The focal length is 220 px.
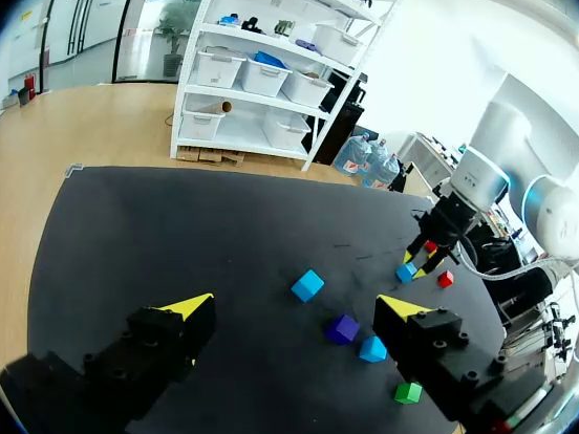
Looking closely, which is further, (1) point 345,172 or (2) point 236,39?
(1) point 345,172

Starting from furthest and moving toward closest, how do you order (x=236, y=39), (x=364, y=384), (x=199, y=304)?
(x=236, y=39) → (x=364, y=384) → (x=199, y=304)

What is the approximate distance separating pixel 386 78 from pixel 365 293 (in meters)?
2.26

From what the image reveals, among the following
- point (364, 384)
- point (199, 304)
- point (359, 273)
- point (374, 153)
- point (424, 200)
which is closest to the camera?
point (199, 304)

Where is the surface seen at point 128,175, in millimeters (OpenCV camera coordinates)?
(-287, -74, 312)

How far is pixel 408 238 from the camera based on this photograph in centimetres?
53.3

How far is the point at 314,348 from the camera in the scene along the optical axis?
258 millimetres

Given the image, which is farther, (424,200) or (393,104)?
(393,104)

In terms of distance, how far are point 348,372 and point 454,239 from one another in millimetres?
273

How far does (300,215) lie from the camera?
0.42 m

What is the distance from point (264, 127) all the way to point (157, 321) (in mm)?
1871

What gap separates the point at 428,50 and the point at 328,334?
275.1cm

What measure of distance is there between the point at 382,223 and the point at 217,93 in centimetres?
121.5

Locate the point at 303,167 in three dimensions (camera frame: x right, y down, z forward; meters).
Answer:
(0.122, -0.431, 1.878)

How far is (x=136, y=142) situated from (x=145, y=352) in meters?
1.83

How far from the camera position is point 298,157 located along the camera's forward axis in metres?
1.78

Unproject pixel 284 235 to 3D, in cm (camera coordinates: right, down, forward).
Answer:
(-0.8, 3.1, 37.2)

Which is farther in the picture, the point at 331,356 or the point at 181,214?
the point at 181,214

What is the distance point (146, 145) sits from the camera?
53.66 inches

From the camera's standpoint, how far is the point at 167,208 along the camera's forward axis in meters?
0.31

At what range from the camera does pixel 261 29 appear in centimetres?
118.5

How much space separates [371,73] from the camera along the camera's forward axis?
5.640 feet

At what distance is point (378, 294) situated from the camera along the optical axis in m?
0.36
